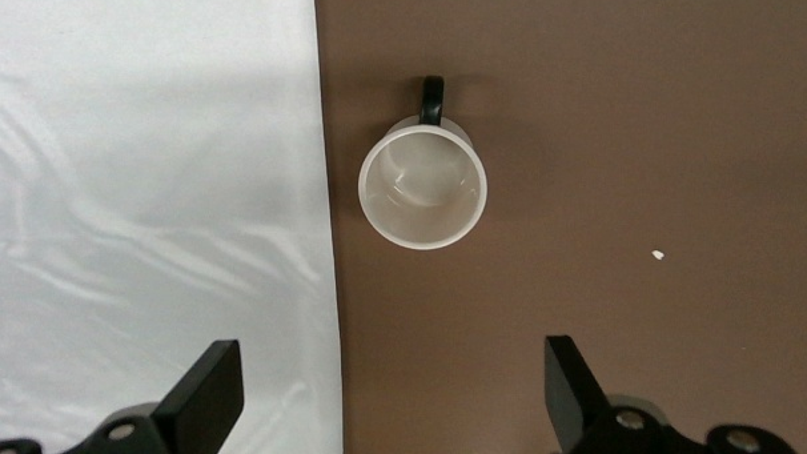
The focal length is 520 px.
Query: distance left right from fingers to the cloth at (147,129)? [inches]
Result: 9.5 left
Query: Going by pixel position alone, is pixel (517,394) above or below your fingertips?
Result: below
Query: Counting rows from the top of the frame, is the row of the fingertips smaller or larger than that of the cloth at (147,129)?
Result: larger
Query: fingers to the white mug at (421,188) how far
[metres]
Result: 0.307
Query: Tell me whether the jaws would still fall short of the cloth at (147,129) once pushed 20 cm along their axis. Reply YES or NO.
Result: YES
